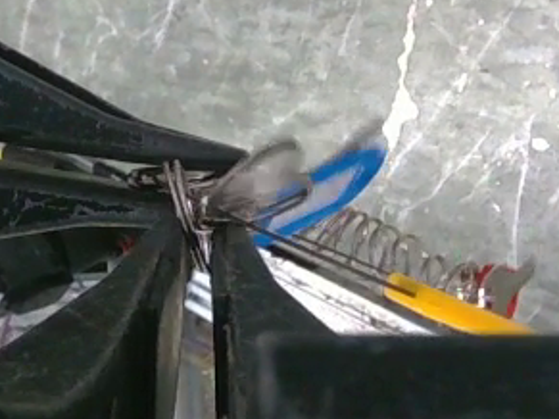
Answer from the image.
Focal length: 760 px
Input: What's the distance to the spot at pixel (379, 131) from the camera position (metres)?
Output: About 0.464 m
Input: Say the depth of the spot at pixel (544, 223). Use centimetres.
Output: About 42.4 cm
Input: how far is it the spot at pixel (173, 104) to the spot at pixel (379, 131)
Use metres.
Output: About 0.174 m
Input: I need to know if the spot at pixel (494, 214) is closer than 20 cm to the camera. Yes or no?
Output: No
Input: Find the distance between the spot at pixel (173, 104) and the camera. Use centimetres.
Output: About 56.2 cm
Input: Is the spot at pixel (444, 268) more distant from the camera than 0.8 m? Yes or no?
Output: No
